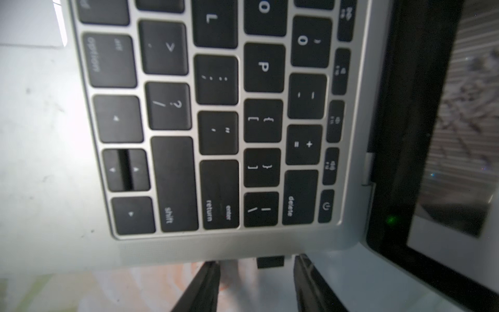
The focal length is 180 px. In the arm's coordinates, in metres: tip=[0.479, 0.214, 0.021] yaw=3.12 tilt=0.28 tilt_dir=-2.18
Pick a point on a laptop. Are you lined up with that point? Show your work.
Laptop: pixel (210, 129)
Spot straight below the gripper: (253, 261)
Error right in the image ≈ -0.019 m
Error up in the image ≈ 0.067 m
Image right, in the arm's axes = (cos(yaw), sin(yaw)) = (cos(3.12), sin(3.12)) = (-1.000, 0.022)
Image up, in the arm's axes = (-sin(yaw), cos(yaw)) = (-0.022, -1.000)
Move = error right × image right + error up × image up = -0.019 × (-1.000, 0.022) + 0.067 × (-0.022, -1.000) = (0.018, -0.067) m
Goal = tip + move = (0.479, 0.214) + (0.018, -0.067) = (0.497, 0.147) m
Length of the move = √(0.018² + (-0.067)²) = 0.069 m
Lined up (within 0.02 m)? 0.069 ≥ 0.02, so no
